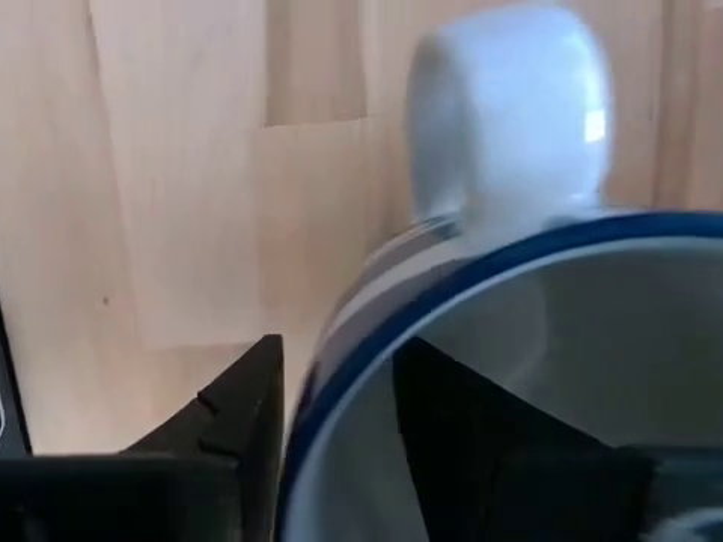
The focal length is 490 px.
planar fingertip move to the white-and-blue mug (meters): right 0.06, then up 0.01
